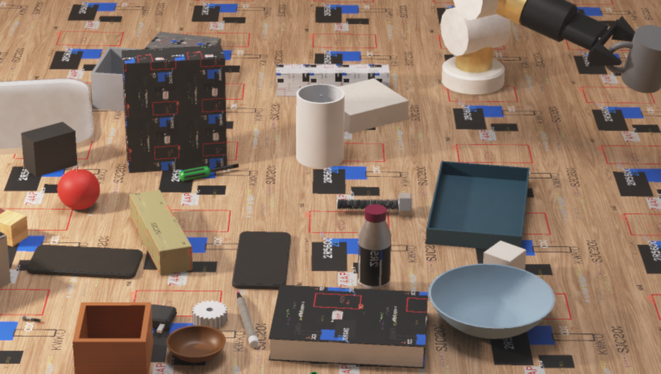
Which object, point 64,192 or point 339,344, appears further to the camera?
point 64,192

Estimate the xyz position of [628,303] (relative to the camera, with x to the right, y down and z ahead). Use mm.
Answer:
(416, 163, 2340)

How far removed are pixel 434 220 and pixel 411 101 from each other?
444 mm

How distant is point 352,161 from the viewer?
2.73m

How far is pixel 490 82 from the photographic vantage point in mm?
2962

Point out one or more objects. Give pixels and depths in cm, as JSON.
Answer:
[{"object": "box", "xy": [326, 75], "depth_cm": 293.9}]

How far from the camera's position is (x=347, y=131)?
111.27 inches

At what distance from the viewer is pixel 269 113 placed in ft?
9.49

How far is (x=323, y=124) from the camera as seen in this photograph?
267.1cm

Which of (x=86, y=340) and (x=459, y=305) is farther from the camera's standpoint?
(x=459, y=305)

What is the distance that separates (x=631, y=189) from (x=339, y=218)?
0.47 meters

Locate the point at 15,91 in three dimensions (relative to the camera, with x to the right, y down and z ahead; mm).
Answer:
(-556, -168, 2956)

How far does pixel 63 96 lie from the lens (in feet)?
9.65

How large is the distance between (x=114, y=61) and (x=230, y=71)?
0.21 metres

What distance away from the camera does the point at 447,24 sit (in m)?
2.96

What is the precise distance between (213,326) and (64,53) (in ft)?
3.34

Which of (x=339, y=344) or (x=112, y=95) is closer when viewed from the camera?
(x=339, y=344)

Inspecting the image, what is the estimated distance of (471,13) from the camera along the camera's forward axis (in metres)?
2.67
